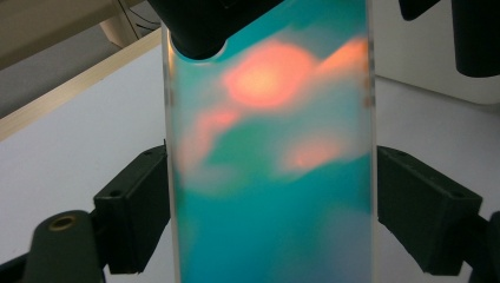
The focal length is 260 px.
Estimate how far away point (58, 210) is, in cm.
22.3
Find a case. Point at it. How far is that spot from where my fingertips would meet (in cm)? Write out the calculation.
Where the fingertips would meet: pixel (271, 158), depth ≈ 11.4 cm
Case: pixel (271, 177), depth ≈ 7.6 cm
Forward = object depth − fingertip depth = 7.6 − 11.4 = -3.8 cm
Right of the fingertips ≈ -0.3 cm
Down from the fingertips ≈ 0.3 cm
Distance = √(forward² + right² + down²) = √((-3.8)² + (-0.3)² + 0.3²) = 3.8 cm
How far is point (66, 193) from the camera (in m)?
0.234
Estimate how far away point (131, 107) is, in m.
0.302
